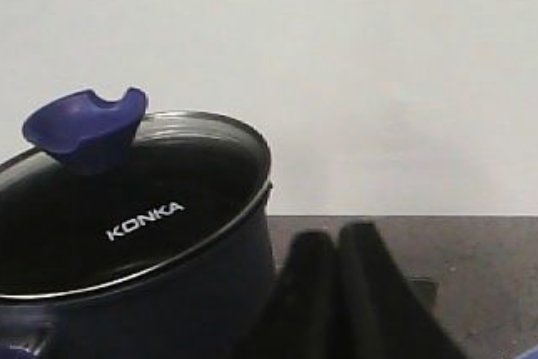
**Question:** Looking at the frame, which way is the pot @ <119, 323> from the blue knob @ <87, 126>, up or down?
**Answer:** down

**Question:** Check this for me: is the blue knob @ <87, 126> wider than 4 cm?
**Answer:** yes

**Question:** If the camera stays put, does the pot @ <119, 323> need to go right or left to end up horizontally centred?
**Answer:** right

